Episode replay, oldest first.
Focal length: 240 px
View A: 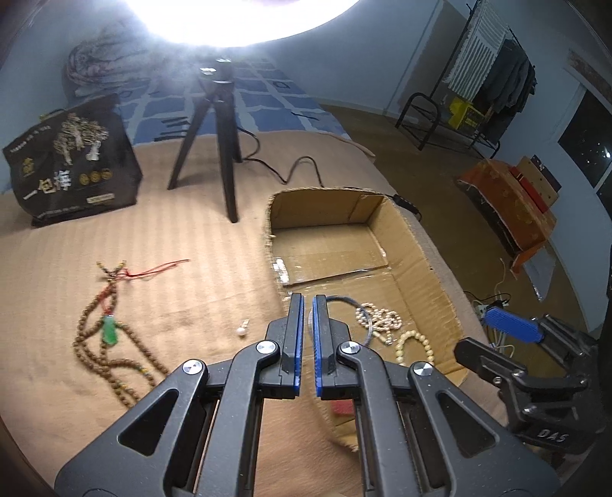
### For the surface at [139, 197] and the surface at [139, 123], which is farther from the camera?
I'd go with the surface at [139, 123].

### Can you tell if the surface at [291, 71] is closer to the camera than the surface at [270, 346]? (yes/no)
No.

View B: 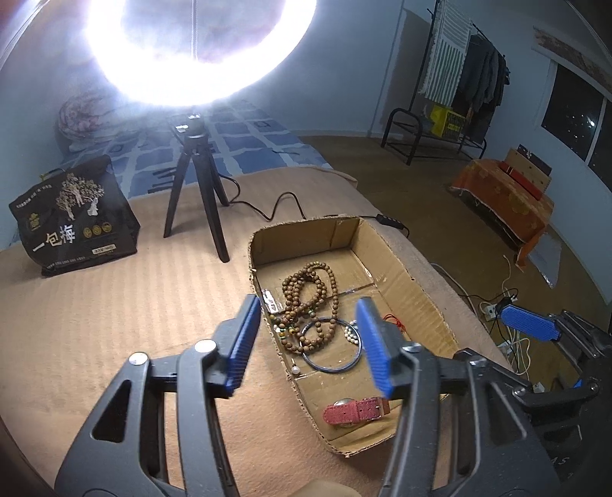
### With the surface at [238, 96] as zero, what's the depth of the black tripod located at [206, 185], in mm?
That's about -972 millimeters.

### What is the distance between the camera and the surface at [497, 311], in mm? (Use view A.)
I'd say 143 millimeters.

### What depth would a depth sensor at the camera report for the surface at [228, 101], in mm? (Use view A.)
Looks like 226 millimeters.

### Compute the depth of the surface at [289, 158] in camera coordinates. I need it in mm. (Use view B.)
The depth is 625 millimeters.

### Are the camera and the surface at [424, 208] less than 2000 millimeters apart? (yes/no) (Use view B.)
Yes.

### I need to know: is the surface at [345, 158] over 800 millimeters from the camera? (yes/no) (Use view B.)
Yes.

